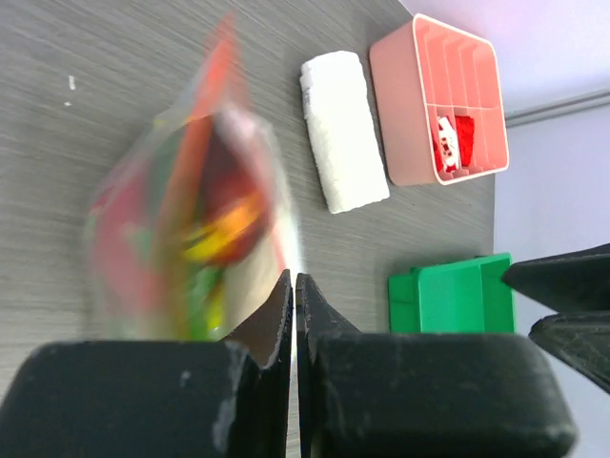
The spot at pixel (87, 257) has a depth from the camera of 0.291 meters.
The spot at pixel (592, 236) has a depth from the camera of 0.774 meters.
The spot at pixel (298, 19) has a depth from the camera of 0.465 meters.
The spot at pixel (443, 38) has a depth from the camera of 0.586 meters.
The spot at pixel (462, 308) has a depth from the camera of 0.731 meters.
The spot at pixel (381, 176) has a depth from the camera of 0.455 meters.
